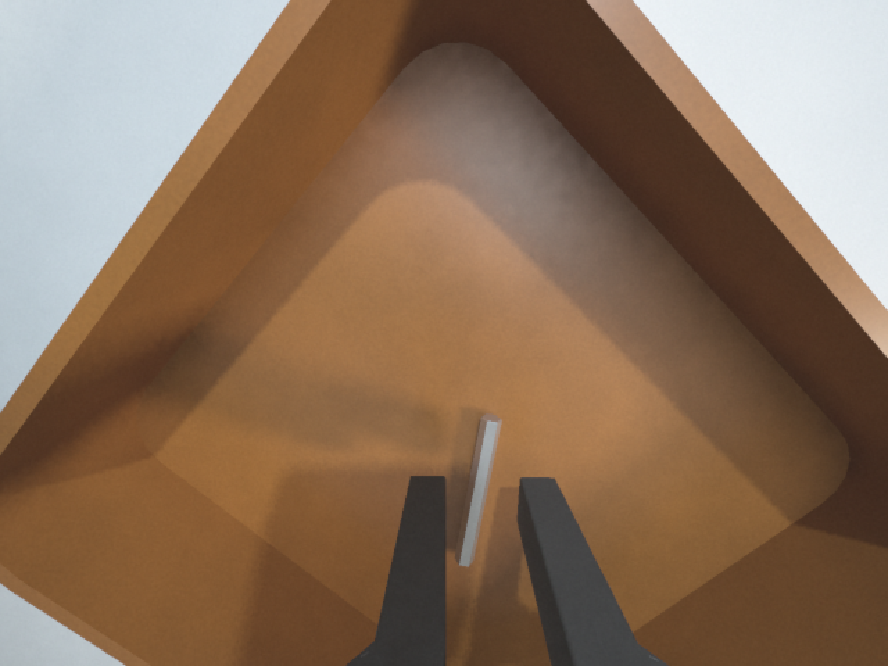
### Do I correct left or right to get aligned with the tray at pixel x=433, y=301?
left

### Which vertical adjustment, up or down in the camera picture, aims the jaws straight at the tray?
up

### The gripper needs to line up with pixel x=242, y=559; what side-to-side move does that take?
left by 2.7 inches

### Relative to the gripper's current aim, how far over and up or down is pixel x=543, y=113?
right by 0.5 inches / up by 3.5 inches

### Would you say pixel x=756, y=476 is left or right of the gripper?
right

